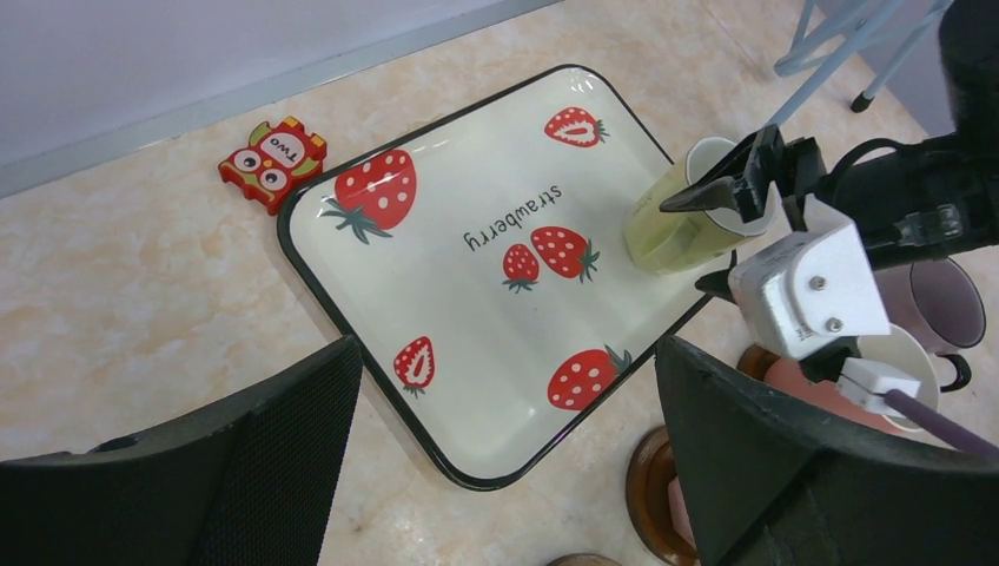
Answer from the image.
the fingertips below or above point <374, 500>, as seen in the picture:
above
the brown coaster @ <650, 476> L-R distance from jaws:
0.11 meters to the right
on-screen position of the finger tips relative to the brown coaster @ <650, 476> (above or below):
above
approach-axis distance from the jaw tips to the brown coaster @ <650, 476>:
0.06 meters
